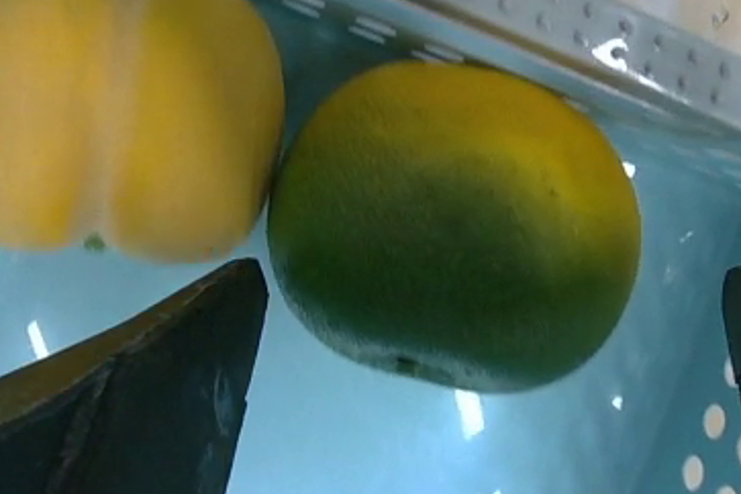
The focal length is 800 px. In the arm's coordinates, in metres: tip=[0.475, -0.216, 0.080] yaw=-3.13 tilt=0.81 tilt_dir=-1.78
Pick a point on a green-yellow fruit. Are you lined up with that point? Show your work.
Green-yellow fruit: pixel (454, 227)
Spot straight below the gripper: (495, 285)
Offset right in the picture ≈ -0.009 m
Offset up in the picture ≈ 0.012 m
Picture right, in the arm's axes = (cos(yaw), sin(yaw)) = (cos(-3.13), sin(-3.13)) = (-1.000, -0.012)
Picture up, in the arm's axes = (-sin(yaw), cos(yaw)) = (0.012, -1.000)
Move = offset right × picture right + offset up × picture up = -0.009 × (-1.000, -0.012) + 0.012 × (0.012, -1.000) = (0.009, -0.012) m
New position = tip + move = (0.475, -0.216) + (0.009, -0.012) = (0.484, -0.228) m
Length of the move = √(0.009² + (-0.012)²) = 0.015 m
Lined up (within 0.02 m)? 0.015 < 0.02, so yes
